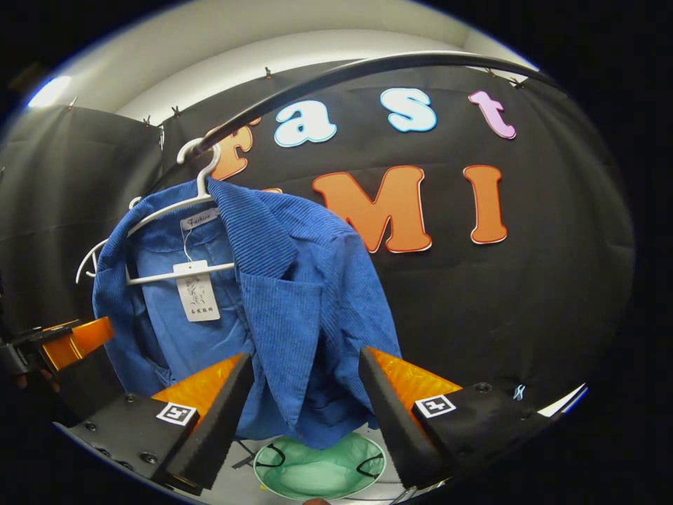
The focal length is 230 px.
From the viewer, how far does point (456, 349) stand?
30.77 inches

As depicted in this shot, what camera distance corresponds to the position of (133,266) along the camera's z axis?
0.225 m

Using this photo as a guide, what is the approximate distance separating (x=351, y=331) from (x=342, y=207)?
530 mm

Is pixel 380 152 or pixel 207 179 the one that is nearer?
pixel 207 179

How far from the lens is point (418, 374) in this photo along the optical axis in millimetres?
98

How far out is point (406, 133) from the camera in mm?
686

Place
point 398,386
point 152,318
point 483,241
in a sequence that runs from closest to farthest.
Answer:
point 398,386, point 152,318, point 483,241

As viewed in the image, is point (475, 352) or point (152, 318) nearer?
point (152, 318)

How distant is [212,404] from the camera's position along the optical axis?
0.065 meters

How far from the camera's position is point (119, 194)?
0.639 m

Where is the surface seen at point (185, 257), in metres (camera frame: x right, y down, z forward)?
(-0.201, 0.006, 0.251)

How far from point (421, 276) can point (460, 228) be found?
24.2cm

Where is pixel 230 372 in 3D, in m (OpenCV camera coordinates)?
(-0.058, 0.079, 0.101)

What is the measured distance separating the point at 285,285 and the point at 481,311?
85.9 cm

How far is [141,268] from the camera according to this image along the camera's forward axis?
0.740ft

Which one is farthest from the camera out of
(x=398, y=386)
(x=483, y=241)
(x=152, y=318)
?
(x=483, y=241)

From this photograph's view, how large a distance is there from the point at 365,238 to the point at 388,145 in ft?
1.270

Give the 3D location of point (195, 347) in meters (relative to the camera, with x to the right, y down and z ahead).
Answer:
(-0.200, 0.159, 0.252)

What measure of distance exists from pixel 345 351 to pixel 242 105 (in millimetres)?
1129

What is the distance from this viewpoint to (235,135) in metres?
0.771

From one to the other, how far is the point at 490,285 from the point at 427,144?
2.105ft

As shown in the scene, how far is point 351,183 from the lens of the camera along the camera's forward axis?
72.5 centimetres
